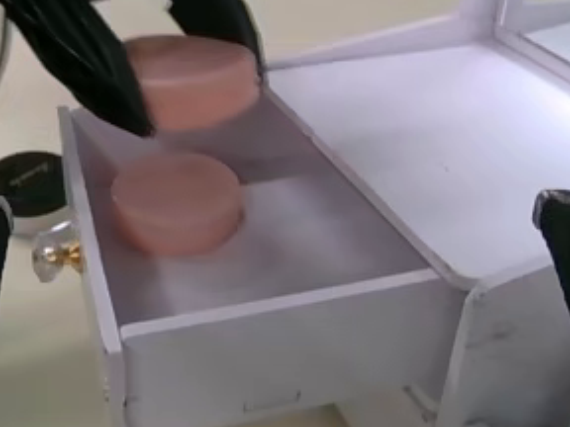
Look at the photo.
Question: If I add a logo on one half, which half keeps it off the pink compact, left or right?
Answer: right

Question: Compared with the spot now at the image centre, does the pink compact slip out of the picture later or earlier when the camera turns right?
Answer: earlier

